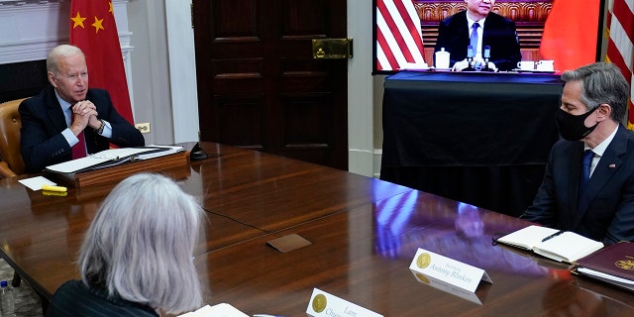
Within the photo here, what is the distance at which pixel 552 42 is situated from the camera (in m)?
4.38

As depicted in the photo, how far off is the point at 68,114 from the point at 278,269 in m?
1.86

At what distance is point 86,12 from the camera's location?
461 centimetres

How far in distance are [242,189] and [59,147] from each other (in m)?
0.93

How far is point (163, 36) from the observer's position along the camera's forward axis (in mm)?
5301

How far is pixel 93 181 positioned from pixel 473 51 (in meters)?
2.51

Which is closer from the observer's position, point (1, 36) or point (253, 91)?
point (1, 36)

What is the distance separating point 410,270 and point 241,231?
0.61m

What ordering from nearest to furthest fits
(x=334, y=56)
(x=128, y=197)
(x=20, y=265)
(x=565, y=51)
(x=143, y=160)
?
(x=128, y=197)
(x=20, y=265)
(x=143, y=160)
(x=565, y=51)
(x=334, y=56)

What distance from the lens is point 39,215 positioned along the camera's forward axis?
101 inches

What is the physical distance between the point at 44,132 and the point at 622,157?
242 cm

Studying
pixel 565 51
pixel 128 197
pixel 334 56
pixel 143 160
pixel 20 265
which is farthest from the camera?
pixel 334 56

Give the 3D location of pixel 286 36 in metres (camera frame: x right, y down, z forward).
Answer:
(-0.21, -0.86, 5.29)

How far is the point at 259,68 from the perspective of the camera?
5.36m

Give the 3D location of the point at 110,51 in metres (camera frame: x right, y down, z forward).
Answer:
(-1.31, -0.68, 4.77)

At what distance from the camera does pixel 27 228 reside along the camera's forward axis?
244 cm

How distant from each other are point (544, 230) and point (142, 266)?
51.5 inches

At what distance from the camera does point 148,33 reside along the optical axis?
5.23 m

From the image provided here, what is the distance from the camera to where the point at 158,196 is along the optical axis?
1436mm

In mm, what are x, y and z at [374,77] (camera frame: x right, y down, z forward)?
(416, -580, 5418)

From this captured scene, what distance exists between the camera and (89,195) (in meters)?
2.76

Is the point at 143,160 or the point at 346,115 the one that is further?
the point at 346,115

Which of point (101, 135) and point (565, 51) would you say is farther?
point (565, 51)
